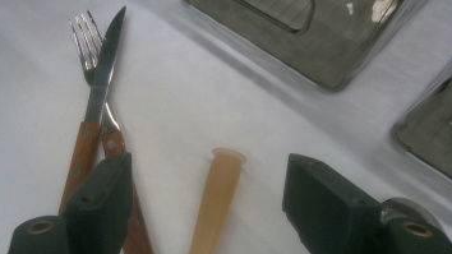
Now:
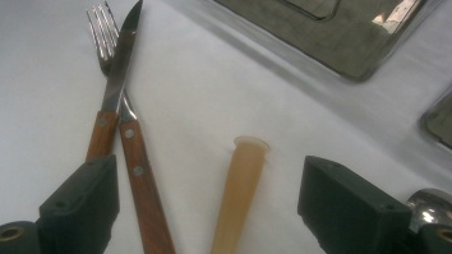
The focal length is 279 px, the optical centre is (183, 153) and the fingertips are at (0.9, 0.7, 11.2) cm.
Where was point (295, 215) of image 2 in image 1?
[275, 216]
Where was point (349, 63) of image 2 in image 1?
[325, 73]
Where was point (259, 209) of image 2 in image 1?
[235, 218]
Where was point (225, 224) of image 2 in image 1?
[201, 233]
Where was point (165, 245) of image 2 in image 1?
out of view
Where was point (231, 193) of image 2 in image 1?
[208, 203]
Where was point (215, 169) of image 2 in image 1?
[194, 178]
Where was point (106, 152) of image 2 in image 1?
[89, 163]
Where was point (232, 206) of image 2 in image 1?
[208, 216]
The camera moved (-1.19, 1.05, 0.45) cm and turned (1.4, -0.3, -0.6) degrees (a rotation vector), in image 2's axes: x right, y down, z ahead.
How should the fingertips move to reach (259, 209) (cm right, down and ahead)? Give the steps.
In image 1: (235, 218)
Lens distortion: small
Without the rotation = (235, 218) rotated by (-1.4, 0.3, 0.6) degrees = (236, 226)
Parallax in x = 236 − 259 = -23 px
Pixels from centre = 236 − 183 = 53 px
Depth = (focal length × move right − pixels from centre × move ahead) ÷ parallax = (279 × (-1.19) − 53 × 0.45) ÷ (-23) = (-332.01 − 23.85) ÷ (-23) = -355.86 ÷ (-23) = 15.5 cm
Right of the camera = (x − centre x) × depth ÷ focal length = (259 − 183) × 15.5 ÷ 279 = 4.2 cm
Down from the camera = (y − centre y) × depth ÷ focal length = (209 − 153) × 15.5 ÷ 279 = 3.1 cm
Offset = (right, down, depth) − fingertips = (4.2, 3.1, 15.5) − (0.9, 0.7, 11.2) = (3.3, 2.4, 4.3) cm
Between the fingers? no
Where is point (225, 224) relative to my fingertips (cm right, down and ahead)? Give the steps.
In image 1: (201, 233)
Lens distortion: small
Without the rotation = (201, 233) rotated by (-1.4, 0.3, 0.6) degrees = (202, 241)
Parallax in x = 202 − 225 = -23 px
Pixels from centre = 202 − 183 = 19 px
Depth = (focal length × move right − pixels from centre × move ahead) ÷ parallax = (279 × (-1.19) − 19 × 0.45) ÷ (-23) = (-332.01 − 8.55) ÷ (-23) = -340.56 ÷ (-23) = 14.8 cm
Right of the camera = (x − centre x) × depth ÷ focal length = (225 − 183) × 14.8 ÷ 279 = 2.2 cm
Down from the camera = (y − centre y) × depth ÷ focal length = (224 − 153) × 14.8 ÷ 279 = 3.8 cm
Offset = (right, down, depth) − fingertips = (2.2, 3.8, 14.8) − (0.9, 0.7, 11.2) = (1.3, 3.1, 3.6) cm
Between the fingers? no
